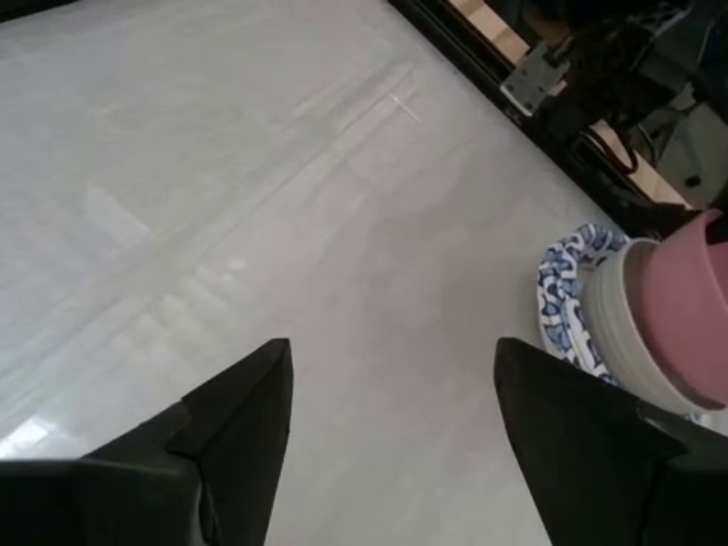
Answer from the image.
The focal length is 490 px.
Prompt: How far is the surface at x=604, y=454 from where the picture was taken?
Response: 2.7 in

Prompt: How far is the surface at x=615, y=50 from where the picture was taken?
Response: 19.9 in

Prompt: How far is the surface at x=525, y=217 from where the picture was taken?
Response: 20.3 in

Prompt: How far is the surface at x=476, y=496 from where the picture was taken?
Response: 13.2 in

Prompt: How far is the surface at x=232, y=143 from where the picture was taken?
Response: 14.6 in

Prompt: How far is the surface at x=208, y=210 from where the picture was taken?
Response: 13.2 in

